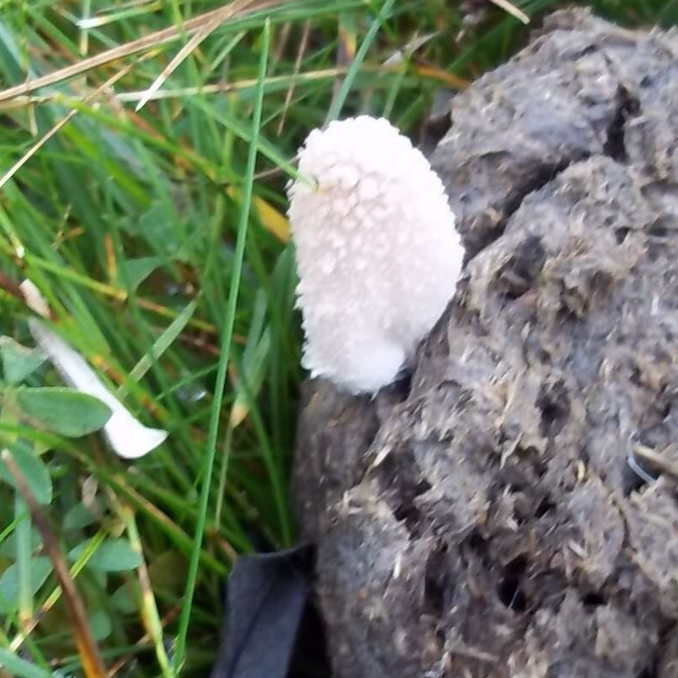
Prompt: How much does the shaggy white mushroom cap at (369, 252) measure along its longest side? Tell me briefly.
Response: 20 mm, roughly.

Prompt: Jaw opening for the shaggy white mushroom cap at (369, 252)? Tell me briefly.
Response: Best guess: 12 mm.

